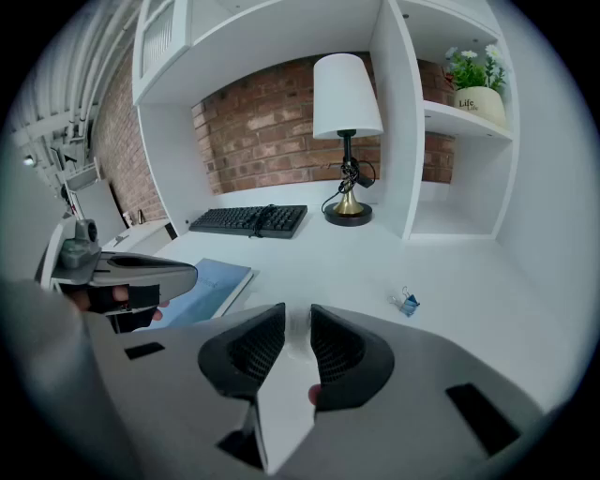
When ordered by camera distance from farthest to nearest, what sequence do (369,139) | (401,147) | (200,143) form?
1. (200,143)
2. (369,139)
3. (401,147)

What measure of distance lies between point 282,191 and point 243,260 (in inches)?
12.63

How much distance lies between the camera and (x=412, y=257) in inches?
8.26

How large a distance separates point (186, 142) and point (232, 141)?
195 millimetres

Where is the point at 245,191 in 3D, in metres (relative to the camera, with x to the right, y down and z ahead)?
(-0.224, -0.187, 0.540)

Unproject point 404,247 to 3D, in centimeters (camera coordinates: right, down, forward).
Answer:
(19.9, 1.8, 23.5)

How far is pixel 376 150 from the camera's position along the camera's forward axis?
0.414 metres

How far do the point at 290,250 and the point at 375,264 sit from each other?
15.8 cm

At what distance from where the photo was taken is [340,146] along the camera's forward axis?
0.438m

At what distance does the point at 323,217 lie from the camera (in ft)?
1.281

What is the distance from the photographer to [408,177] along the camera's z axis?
21.5cm

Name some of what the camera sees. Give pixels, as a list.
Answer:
- shelf (447, 113)

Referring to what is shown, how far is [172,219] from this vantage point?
408mm

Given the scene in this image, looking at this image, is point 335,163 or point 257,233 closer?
point 257,233

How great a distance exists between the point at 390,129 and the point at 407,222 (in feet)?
0.741

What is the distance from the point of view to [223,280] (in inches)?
8.36

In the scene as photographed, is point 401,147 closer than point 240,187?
Yes

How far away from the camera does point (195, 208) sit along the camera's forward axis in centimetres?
49.6
